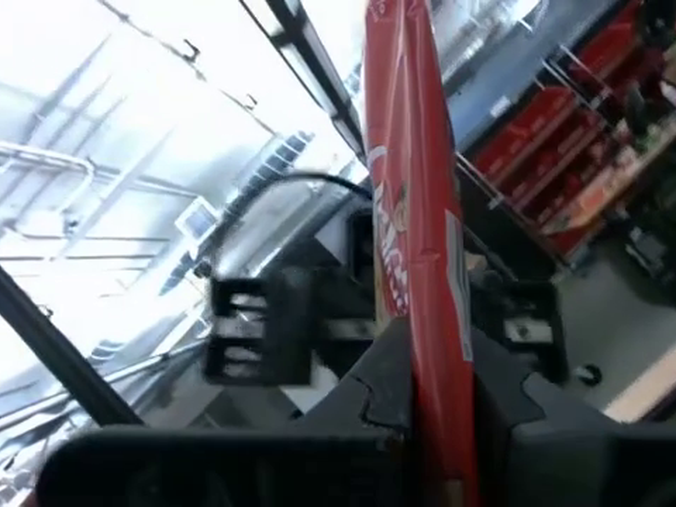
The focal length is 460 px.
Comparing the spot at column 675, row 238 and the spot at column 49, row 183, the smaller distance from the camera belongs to the spot at column 675, row 238.
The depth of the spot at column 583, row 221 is 275cm.
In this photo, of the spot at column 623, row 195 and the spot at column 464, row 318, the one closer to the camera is the spot at column 464, row 318.
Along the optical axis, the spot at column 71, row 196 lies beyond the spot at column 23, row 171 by 46cm.
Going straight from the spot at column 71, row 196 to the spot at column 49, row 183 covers 23cm.
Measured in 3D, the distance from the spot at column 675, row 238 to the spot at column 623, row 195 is 40cm.
